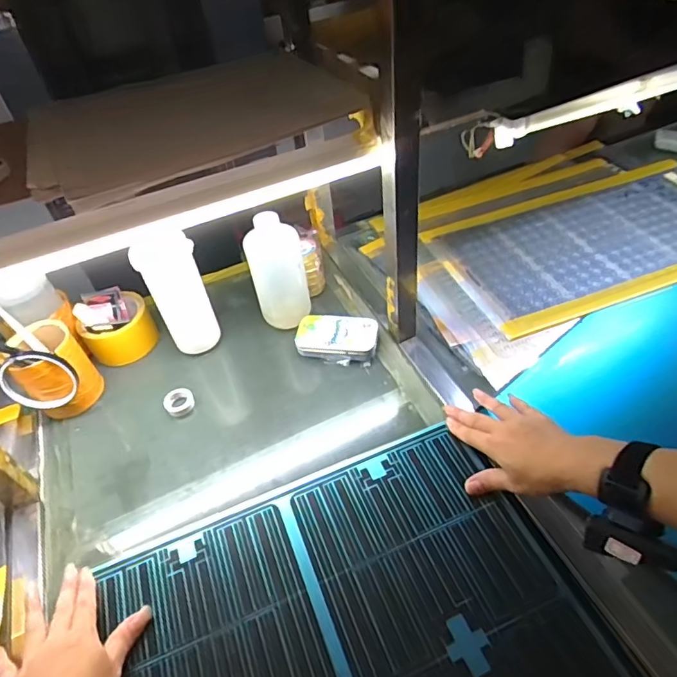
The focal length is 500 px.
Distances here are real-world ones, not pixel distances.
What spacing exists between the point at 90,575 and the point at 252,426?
0.738ft

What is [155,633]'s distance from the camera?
46.1 cm

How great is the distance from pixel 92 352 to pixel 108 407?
0.079 m

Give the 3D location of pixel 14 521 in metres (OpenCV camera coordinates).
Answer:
(-0.357, 0.201, 0.546)

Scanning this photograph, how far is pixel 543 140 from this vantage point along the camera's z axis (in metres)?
1.297

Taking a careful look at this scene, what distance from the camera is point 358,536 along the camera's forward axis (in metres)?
0.509

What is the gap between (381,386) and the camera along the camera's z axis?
25.34 inches

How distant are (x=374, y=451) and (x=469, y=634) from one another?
0.676 feet

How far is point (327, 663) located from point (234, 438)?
0.266 metres

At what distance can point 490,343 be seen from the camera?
0.663 m

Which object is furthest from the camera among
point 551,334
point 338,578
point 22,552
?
point 551,334

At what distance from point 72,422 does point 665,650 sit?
68.5 cm

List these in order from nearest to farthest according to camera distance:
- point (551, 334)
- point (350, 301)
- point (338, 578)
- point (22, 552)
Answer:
point (338, 578), point (22, 552), point (551, 334), point (350, 301)

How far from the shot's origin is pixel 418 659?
430mm

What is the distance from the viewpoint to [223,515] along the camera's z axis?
533mm

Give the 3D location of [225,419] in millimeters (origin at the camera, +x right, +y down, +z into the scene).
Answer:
(-144, 103, 633)

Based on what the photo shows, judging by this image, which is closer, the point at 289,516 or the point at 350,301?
the point at 289,516

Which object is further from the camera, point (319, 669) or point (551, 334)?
point (551, 334)

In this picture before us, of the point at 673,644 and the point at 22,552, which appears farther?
the point at 22,552

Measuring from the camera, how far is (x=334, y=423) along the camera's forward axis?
1.991 ft

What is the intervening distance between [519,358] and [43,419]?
62.5 centimetres

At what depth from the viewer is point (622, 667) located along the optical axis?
0.415 meters

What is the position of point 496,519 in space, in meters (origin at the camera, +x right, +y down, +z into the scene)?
(0.162, 0.186, 0.509)
